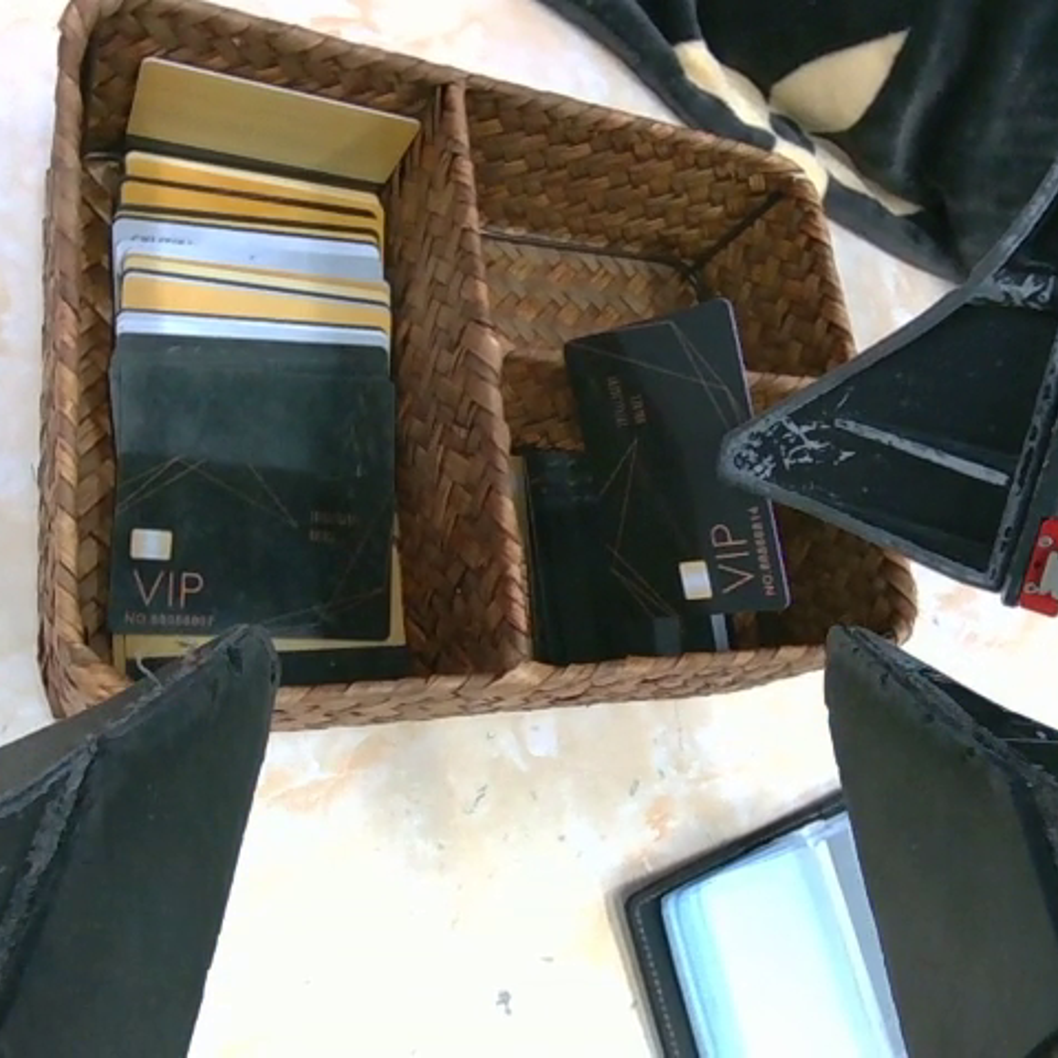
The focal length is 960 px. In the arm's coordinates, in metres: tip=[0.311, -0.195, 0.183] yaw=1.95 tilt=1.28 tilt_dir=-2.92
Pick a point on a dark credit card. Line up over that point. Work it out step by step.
Dark credit card: pixel (657, 373)
Where the gripper would land: (298, 771)
Offset right in the image ≈ 0.078 m
Offset up in the image ≈ 0.113 m
Image right, in the arm's axes = (cos(yaw), sin(yaw)) = (cos(1.95), sin(1.95)) = (-0.370, 0.929)
Image up, in the arm's axes = (-sin(yaw), cos(yaw)) = (-0.929, -0.370)
Move = offset right × image right + offset up × image up = 0.078 × (-0.370, 0.929) + 0.113 × (-0.929, -0.370) = (-0.134, 0.031) m
Target = tip + move = (0.311, -0.195) + (-0.134, 0.031) = (0.177, -0.164) m
Distance to move = √((-0.134)² + 0.031²) = 0.138 m
Lined up already (within 0.02 m)? 0.138 ≥ 0.02, so no
